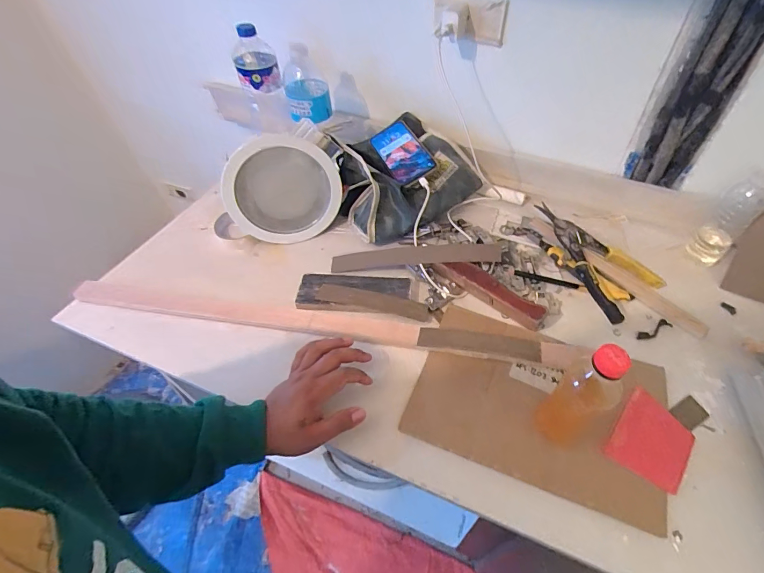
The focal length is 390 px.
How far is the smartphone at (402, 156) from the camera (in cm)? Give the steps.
Edge pixels: (386, 127), (420, 177)
Real span across the view ≈ 11.3 cm
Span in pixels = sqrt((420 - 386)^2 + (177 - 127)^2) = 60 px
Distance from the camera = focal length * real span / span in pixels = 390 * 11.3 / 60 = 73.5 cm
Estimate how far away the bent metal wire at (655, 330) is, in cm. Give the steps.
Edge pixels: (637, 340), (668, 322)
Real span across the view ≈ 5.4 cm
Span in pixels = sqrt((668 - 637)^2 + (340 - 322)^2) = 36 px
Distance from the camera = focal length * real span / span in pixels = 390 * 5.4 / 36 = 58.5 cm
